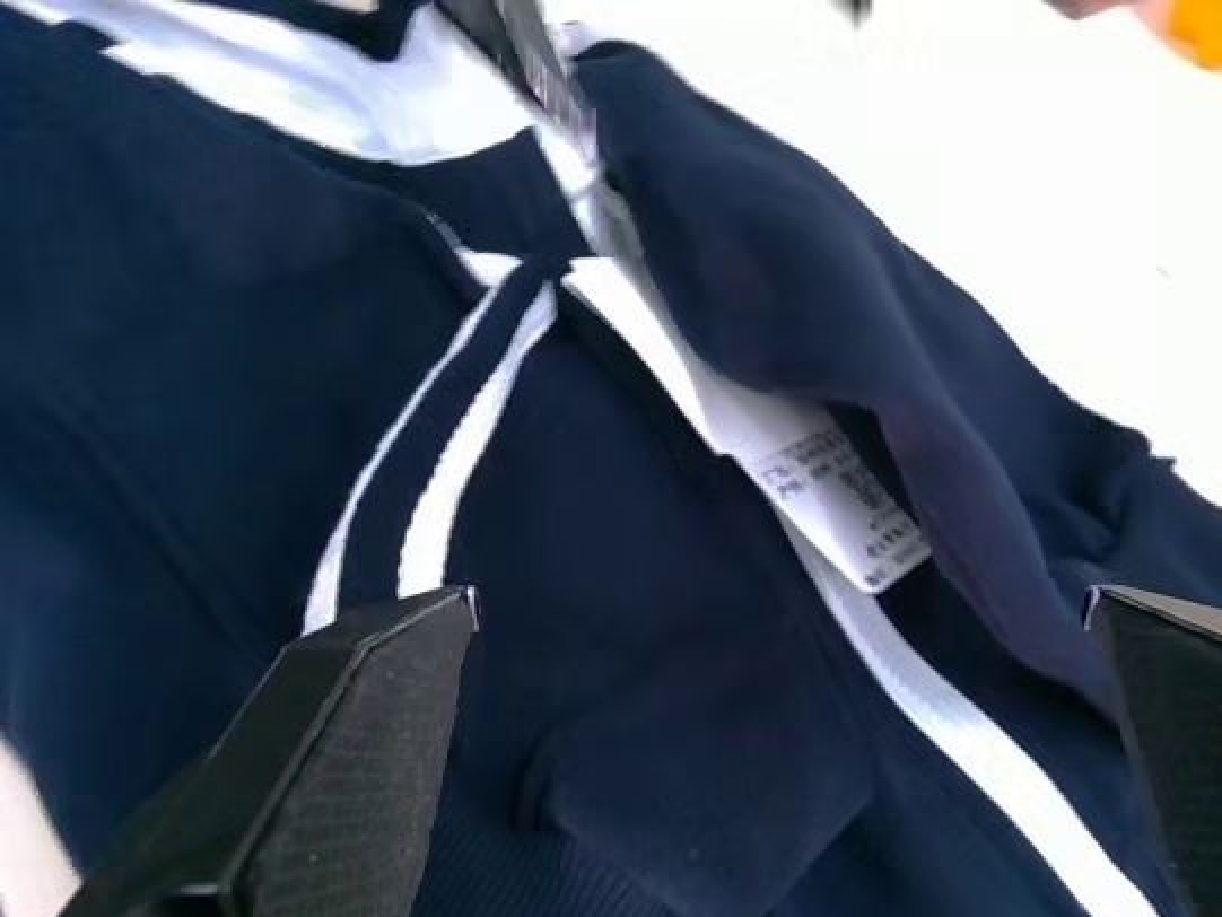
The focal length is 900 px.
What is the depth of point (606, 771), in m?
0.157
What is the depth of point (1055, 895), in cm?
18.7
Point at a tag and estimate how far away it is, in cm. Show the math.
Pixel: (784, 441)
Endpoints: (590, 257), (912, 568)
Apparent span = sqrt((912 - 590)^2 + (568 - 257)^2) = 448 px
Real span: about 11.3 cm
Distance from the camera = focal length * real span / apparent span = 900 * 11.3 / 448 = 22.7 cm
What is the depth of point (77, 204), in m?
0.184
